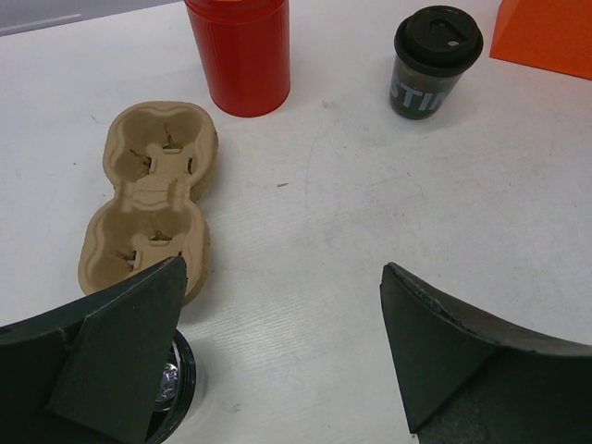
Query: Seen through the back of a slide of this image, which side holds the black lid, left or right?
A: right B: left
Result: B
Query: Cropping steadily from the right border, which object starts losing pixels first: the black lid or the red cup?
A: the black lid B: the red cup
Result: A
